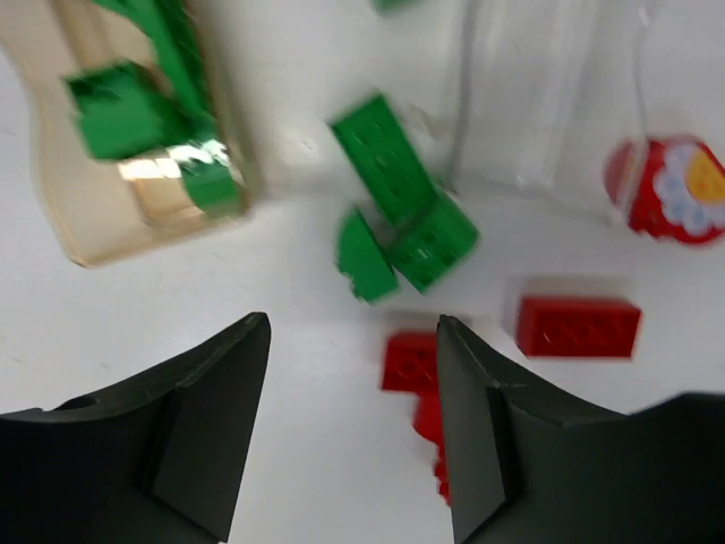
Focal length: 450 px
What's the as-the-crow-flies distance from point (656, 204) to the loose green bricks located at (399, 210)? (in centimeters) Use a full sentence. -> The actual distance between point (656, 204) and the loose green bricks located at (399, 210) is close to 13.0 cm.
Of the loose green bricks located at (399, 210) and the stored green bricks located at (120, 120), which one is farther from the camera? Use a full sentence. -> Depth comparison of the stored green bricks located at (120, 120) and the loose green bricks located at (399, 210): the farther is the loose green bricks.
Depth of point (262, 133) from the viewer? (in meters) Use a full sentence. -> Point (262, 133) sits 0.236 m from the camera.
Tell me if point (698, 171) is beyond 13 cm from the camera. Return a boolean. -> True
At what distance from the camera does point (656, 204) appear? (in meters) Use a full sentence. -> From the viewpoint of this photo, point (656, 204) is 0.223 m away.
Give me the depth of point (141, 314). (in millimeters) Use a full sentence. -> Seen from the camera, point (141, 314) lies at a depth of 262 mm.
